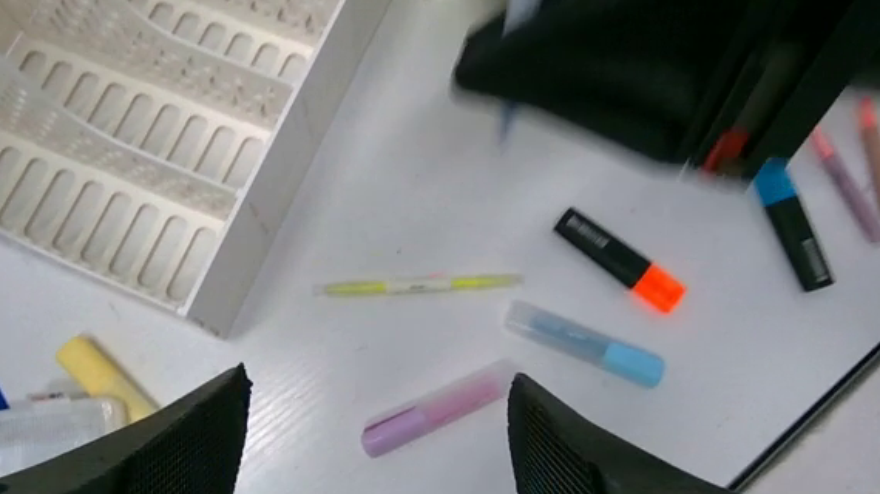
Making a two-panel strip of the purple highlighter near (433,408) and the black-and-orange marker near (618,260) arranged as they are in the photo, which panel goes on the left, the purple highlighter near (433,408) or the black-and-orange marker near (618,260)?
the purple highlighter
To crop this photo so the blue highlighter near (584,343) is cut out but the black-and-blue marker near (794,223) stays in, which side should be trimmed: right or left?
left
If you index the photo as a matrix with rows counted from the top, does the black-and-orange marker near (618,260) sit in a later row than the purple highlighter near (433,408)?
no
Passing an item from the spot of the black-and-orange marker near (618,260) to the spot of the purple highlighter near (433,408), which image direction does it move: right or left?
left
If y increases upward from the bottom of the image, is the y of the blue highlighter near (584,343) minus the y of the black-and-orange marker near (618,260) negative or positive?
negative
